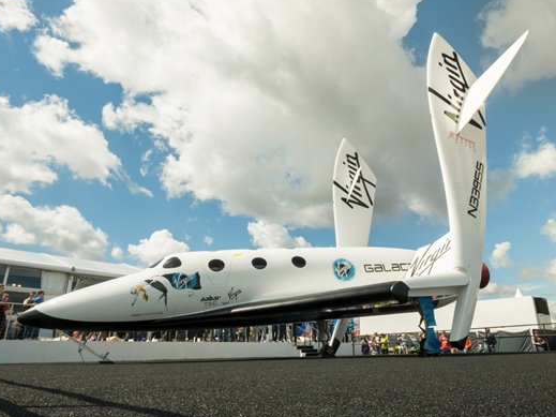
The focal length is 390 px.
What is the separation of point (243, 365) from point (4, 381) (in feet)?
12.2

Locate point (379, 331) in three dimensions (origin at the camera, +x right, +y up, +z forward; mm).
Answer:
(7479, -9107, 28934)

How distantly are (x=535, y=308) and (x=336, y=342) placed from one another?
17.8 meters

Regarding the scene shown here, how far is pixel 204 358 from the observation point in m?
12.6

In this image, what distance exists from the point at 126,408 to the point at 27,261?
2156 cm

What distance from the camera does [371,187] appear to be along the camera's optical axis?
13518 millimetres

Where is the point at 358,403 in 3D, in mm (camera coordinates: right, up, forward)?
(483, -1180, 2366)

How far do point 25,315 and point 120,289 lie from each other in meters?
1.91

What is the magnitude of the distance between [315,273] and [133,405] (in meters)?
7.46

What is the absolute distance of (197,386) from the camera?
331 centimetres

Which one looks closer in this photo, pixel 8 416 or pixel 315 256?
pixel 8 416

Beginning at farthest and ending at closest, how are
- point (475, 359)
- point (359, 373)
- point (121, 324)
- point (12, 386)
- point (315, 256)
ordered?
point (315, 256), point (121, 324), point (475, 359), point (359, 373), point (12, 386)

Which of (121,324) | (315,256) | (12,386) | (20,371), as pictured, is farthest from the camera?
(315,256)

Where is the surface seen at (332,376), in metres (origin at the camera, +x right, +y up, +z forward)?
(0.56, -1.73, 4.01)

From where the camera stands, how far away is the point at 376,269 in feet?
33.2

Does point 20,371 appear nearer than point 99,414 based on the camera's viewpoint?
No

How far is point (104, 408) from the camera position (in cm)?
217

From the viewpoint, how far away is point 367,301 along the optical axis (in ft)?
26.1

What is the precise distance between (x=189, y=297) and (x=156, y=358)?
4392mm

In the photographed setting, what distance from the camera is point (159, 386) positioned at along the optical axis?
11.0ft

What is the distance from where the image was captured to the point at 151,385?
3.42 metres

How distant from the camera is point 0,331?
9.69 meters

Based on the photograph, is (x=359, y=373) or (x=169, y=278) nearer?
(x=359, y=373)
